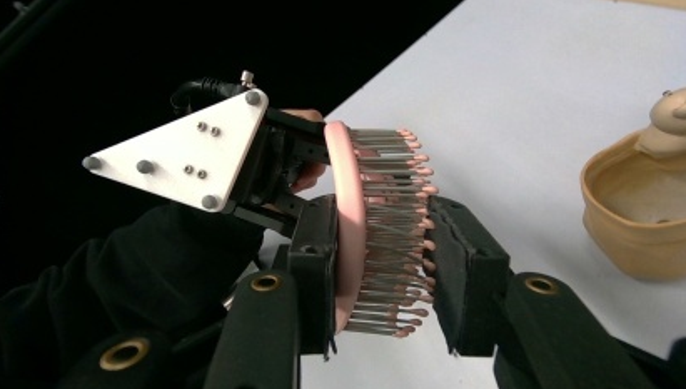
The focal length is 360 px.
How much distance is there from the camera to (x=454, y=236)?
8.1cm

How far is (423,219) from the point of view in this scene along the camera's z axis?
10.2 centimetres

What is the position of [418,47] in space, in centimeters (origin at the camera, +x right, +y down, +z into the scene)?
(11.1, -21.8, 53.7)

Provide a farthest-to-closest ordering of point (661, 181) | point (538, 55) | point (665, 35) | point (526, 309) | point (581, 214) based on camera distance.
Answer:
point (538, 55), point (665, 35), point (581, 214), point (661, 181), point (526, 309)

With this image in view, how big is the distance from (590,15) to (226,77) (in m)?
0.785

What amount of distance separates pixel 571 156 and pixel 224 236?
315 mm

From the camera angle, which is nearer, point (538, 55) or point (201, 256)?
point (201, 256)

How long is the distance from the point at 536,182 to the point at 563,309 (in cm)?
29.5

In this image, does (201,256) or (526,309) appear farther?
(201,256)

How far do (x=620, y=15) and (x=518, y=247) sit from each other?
0.927 feet

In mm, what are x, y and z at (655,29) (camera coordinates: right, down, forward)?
(299, -158, 345)

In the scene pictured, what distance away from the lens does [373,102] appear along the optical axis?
51.9cm

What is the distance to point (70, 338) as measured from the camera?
33.7 centimetres

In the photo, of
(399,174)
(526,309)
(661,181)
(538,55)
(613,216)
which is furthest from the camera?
(538,55)

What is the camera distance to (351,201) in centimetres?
9.5

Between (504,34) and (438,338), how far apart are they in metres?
0.378

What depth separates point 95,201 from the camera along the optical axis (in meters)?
0.973

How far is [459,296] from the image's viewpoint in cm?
7.6

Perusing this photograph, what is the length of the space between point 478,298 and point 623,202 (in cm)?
25.2

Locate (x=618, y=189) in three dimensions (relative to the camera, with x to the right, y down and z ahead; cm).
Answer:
(19.2, -0.4, 25.0)

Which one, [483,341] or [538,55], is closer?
[483,341]

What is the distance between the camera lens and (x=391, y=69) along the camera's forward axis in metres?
0.542

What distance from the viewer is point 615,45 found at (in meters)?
0.358
